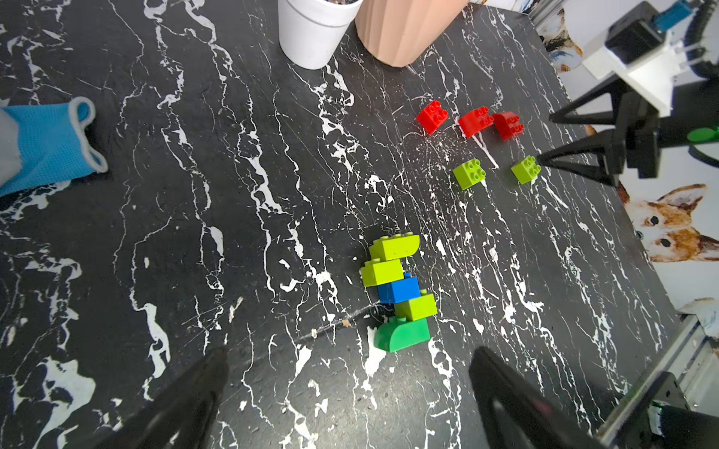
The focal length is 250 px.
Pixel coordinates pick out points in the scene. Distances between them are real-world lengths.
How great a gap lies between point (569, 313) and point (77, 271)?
569 mm

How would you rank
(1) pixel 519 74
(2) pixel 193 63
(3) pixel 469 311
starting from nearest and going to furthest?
(2) pixel 193 63 → (3) pixel 469 311 → (1) pixel 519 74

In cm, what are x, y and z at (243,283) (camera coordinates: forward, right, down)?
(22.5, -9.6, 5.4)

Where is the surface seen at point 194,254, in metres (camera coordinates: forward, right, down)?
(0.216, -0.134, 0.028)

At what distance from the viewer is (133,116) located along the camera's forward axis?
0.226m

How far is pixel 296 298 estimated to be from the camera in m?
0.237

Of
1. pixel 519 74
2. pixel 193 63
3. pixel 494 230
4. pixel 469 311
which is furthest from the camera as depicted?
pixel 519 74

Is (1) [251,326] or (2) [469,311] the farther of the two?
(2) [469,311]

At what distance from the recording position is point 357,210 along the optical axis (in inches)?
11.26

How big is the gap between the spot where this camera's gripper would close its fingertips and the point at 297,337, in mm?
151

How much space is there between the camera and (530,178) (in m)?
0.396

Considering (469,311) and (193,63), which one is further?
(469,311)

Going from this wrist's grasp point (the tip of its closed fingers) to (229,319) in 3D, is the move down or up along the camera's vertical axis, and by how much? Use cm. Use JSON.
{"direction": "down", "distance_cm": 2.9}

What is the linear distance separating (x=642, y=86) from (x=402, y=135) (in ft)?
0.735

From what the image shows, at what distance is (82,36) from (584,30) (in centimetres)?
87.8

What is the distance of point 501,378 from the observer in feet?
0.268

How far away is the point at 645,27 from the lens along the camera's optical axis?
0.205 meters

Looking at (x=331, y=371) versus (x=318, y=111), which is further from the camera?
(x=318, y=111)

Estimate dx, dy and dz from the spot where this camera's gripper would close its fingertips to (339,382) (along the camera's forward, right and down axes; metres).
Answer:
(0.137, -0.011, 0.091)

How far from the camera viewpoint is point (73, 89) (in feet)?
0.704

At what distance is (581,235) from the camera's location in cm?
43.9

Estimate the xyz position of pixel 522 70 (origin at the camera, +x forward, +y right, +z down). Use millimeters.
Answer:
(514, 352, -287)

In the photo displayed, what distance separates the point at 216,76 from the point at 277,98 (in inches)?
2.48

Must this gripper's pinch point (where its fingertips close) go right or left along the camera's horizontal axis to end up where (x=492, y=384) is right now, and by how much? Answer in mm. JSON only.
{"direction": "right", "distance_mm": 49}

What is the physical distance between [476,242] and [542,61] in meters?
0.493

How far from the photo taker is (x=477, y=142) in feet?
1.308

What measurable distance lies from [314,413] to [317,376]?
27 mm
